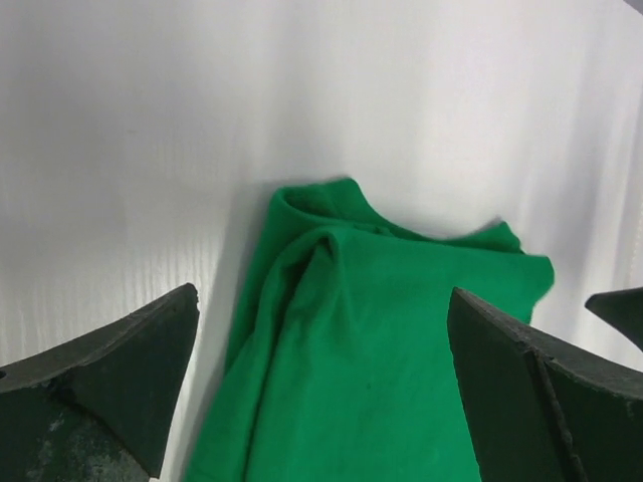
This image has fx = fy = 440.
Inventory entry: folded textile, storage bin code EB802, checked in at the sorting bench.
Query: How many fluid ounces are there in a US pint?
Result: There are 16 US fluid ounces in a US pint.
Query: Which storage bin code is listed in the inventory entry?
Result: EB802
Query: dist the spot at (374, 341) to the point at (400, 428) in centimeters? Leave out the unit.
Result: 7.1
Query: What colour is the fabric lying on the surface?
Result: Bright green
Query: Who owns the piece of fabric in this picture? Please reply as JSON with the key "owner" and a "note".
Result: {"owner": null, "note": "The photo can't show who owns the fabric, so I can't tell."}
Query: Please report the distance between the lens and the spot at (374, 341). Report lengths in centimeters. Leave out the unit.
Result: 23.9
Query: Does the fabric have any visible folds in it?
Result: Yes, it has visible folds, especially near its top edge.
